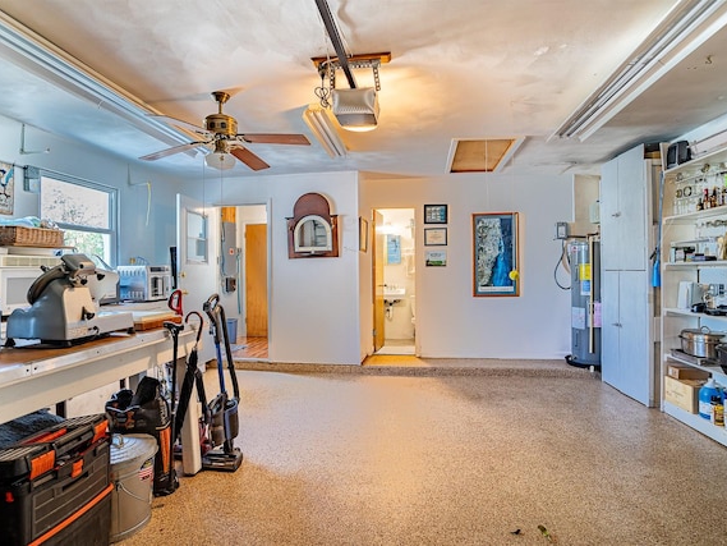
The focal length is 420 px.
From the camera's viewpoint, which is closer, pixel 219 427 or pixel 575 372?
pixel 219 427

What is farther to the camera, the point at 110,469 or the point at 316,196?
the point at 316,196

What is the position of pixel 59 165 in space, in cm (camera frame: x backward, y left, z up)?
(-387, 280, 99)

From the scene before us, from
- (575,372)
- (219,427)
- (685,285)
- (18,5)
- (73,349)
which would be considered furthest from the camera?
(575,372)

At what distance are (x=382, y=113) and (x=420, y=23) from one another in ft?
4.01

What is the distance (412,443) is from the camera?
10.0 feet

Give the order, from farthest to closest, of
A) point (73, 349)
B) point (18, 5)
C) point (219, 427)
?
point (219, 427) → point (18, 5) → point (73, 349)

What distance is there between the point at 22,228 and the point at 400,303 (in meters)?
5.31

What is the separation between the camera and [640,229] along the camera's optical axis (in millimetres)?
3851

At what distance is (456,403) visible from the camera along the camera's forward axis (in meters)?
3.96

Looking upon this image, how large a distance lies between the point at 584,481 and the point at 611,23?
2.49 metres

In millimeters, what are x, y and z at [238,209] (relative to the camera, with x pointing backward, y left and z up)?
(-7203, 2137, 1090)

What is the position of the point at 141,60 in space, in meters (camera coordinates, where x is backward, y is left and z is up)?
(-2.47, 1.31, 1.25)

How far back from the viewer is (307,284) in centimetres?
528

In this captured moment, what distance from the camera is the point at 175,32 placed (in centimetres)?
219

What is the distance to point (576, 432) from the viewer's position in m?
3.23

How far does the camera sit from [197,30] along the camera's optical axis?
7.12 feet

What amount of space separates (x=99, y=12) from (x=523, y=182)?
4.84 metres

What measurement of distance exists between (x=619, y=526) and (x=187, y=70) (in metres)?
3.44

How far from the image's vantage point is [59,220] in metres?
3.95

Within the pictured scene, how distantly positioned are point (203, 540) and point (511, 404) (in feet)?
9.44

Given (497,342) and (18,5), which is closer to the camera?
(18,5)

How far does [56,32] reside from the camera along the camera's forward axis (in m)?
2.21
